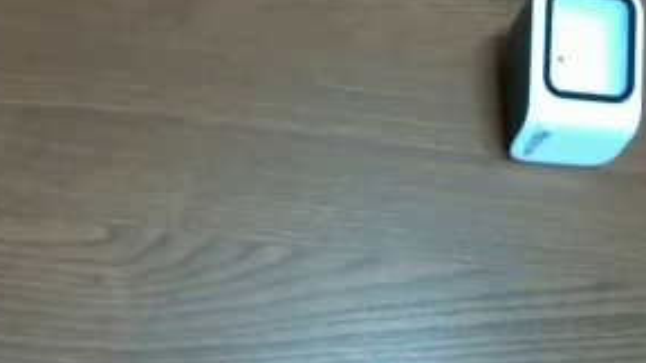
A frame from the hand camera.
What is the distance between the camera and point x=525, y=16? Approximately 54.4 cm.
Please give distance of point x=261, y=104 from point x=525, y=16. ~21.0 cm
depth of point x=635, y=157 Roughly 58.4 cm.
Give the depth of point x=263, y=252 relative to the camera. Somewhere near 50.6 cm.
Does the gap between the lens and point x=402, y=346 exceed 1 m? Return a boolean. false
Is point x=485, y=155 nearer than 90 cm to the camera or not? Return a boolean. true
